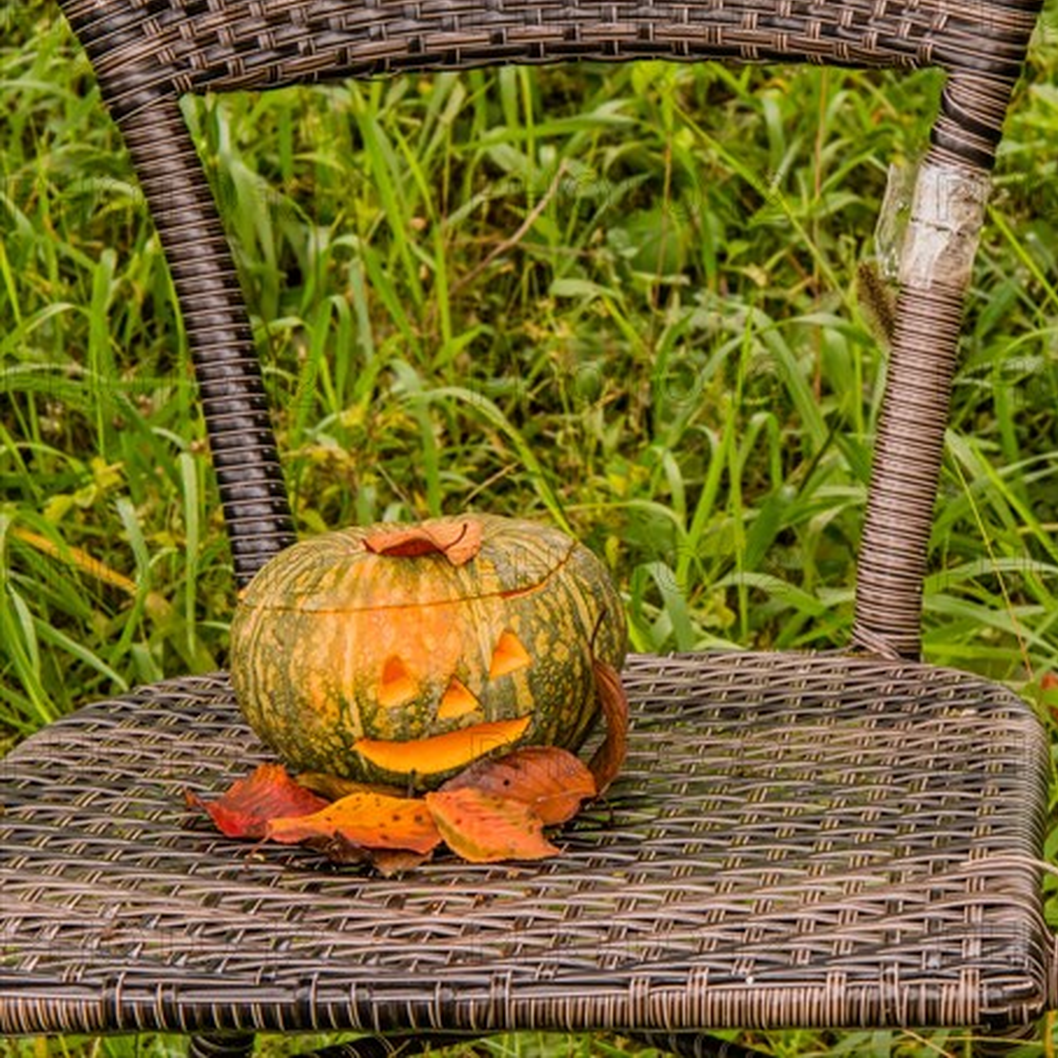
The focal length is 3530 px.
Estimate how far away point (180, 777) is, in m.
1.572
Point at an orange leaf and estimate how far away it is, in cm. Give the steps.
Pixel: (364, 823)
Opposite edges: (269, 826), (434, 826)
Size in the image = 434 − 269 = 165 px
True size ≈ 6.9 cm
Distance from the camera = focal length × true size ÷ size in the image = 3530 × 6.9 ÷ 165 = 147.6 cm
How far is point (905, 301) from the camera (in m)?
1.731
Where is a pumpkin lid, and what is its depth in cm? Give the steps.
Pixel: (411, 565)
Opposite edges: (248, 586), (576, 544)
Size in the image = √((576 − 248)² + (586 − 544)²) = 331 px
True size ≈ 14.2 cm
Distance from the camera = focal length × true size ÷ size in the image = 3530 × 14.2 ÷ 331 = 151.4 cm
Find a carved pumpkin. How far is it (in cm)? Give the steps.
Pixel: (425, 646)
Opposite edges: (234, 674), (621, 623)
Size in the image = √((621 − 234)² + (674 − 623)²) = 390 px
True size ≈ 16.6 cm
Distance from the camera = focal length × true size ÷ size in the image = 3530 × 16.6 ÷ 390 = 150.3 cm
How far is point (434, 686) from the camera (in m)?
1.481
